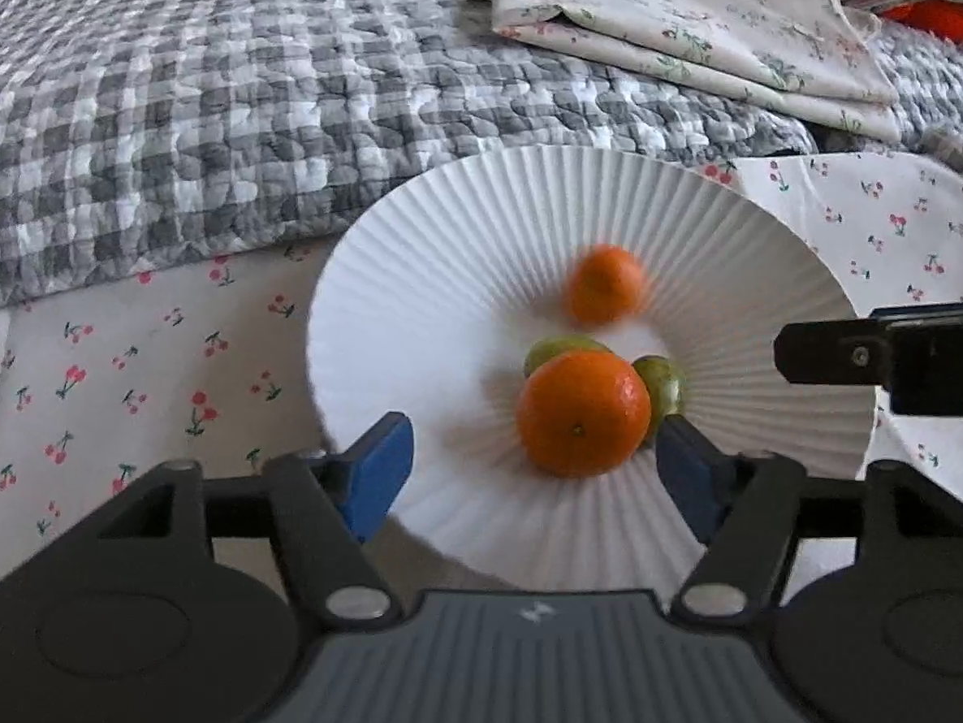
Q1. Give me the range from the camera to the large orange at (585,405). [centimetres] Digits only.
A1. 17.9

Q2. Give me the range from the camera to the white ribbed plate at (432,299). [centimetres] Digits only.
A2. 23.8

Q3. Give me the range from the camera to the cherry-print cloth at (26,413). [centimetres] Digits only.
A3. 19.2

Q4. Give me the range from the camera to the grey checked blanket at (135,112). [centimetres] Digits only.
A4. 25.6

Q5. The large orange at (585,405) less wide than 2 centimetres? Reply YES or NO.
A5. NO

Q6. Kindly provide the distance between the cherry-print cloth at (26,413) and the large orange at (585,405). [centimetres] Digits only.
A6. 24.2

